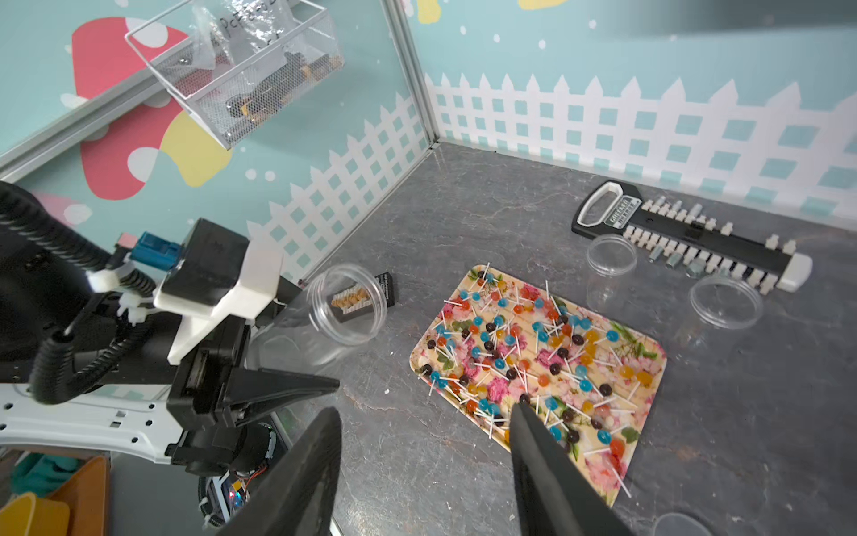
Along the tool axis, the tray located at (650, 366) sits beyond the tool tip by twenty-three centimetres.
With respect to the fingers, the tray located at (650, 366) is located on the right.
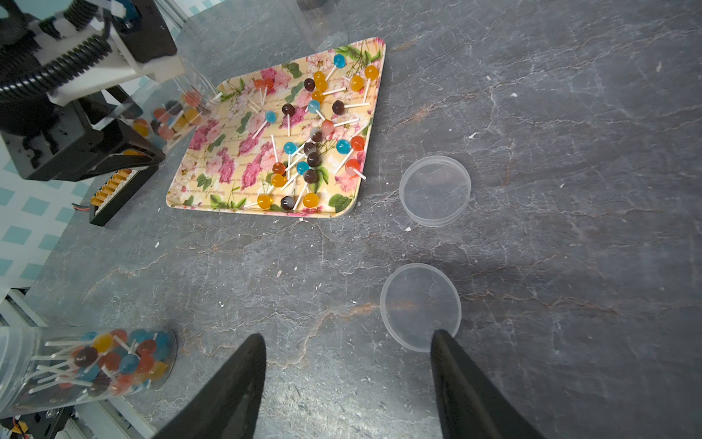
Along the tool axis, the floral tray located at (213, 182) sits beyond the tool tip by twenty-six centimetres.
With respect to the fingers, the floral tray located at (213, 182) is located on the left.
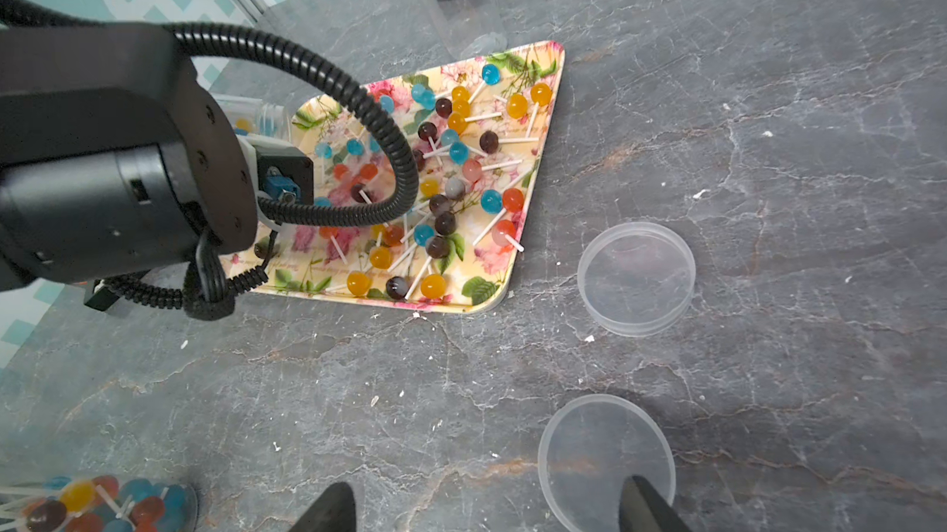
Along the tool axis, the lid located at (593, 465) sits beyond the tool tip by six centimetres.
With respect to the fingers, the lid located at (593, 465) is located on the right.
